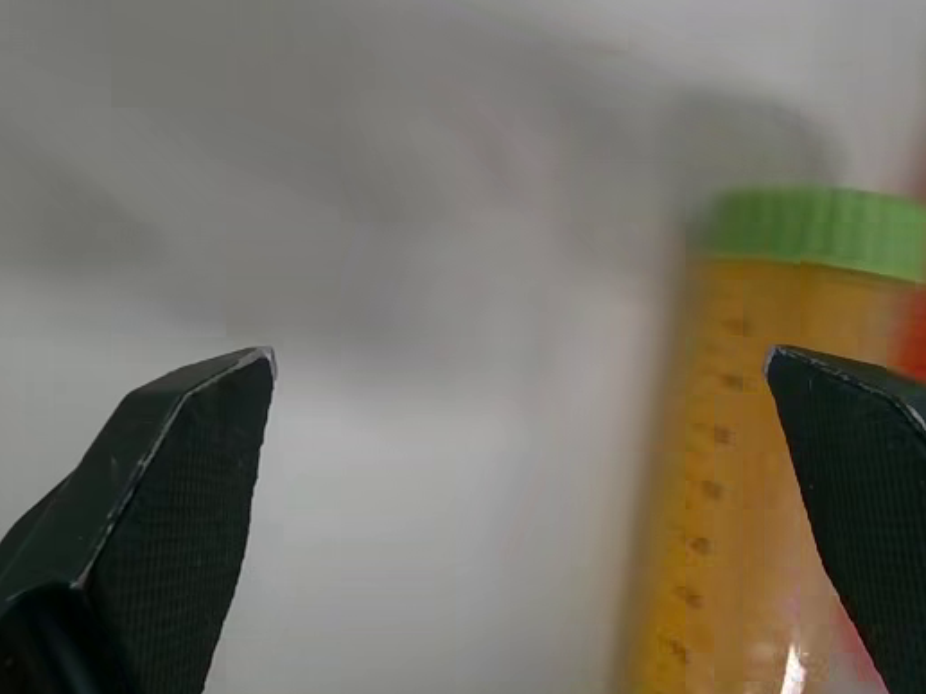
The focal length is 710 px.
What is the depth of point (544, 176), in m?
0.132
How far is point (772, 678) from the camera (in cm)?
14.0
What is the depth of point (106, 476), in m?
0.064
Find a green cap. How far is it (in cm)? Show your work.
Position in the image: (847, 228)
Endpoints: (821, 264), (831, 189)
Size in pixels = √((831 − 821)² + (264 − 189)²) = 76 px
Real size ≈ 1.4 cm
Depth = focal length × real size ÷ size in pixels = 710 × 1.4 ÷ 76 = 13.1 cm
